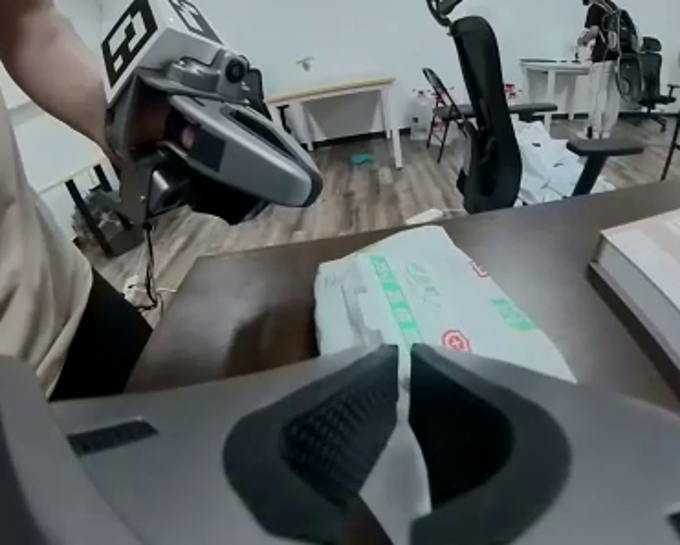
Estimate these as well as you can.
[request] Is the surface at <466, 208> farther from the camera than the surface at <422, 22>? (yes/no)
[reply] no
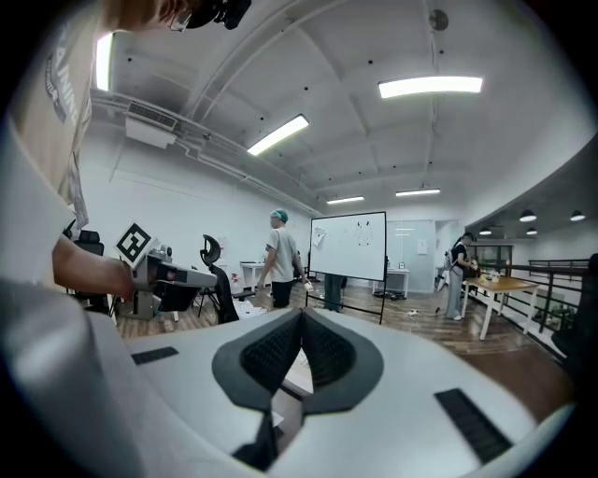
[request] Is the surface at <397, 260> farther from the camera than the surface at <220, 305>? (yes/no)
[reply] yes
